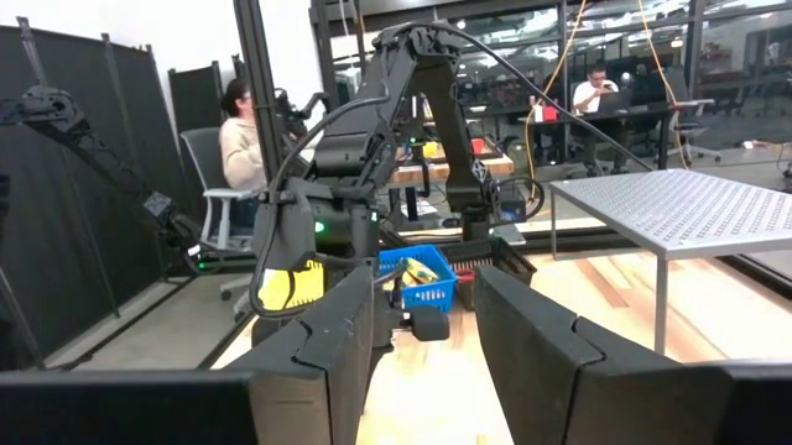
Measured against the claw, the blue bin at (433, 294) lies right.
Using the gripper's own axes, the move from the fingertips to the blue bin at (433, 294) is 4.1 cm to the right, 23.0 cm down and 37.9 cm forward.
